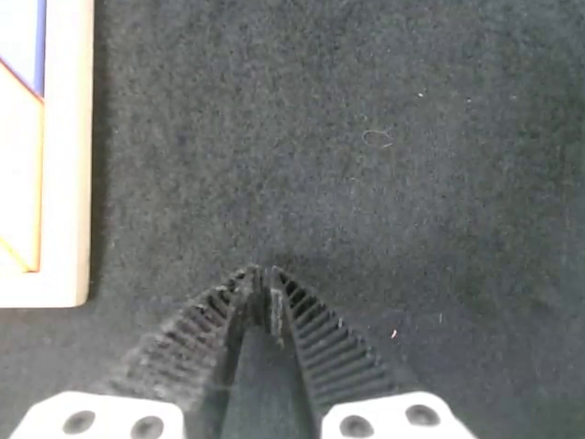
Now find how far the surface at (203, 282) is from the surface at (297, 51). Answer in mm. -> about 84 mm
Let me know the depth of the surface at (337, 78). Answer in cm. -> about 14.2 cm
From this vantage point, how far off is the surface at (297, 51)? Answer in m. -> about 0.142 m
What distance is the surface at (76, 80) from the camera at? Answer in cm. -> about 13.3 cm
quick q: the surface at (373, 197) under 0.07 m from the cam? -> no
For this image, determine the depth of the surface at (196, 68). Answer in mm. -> about 140 mm
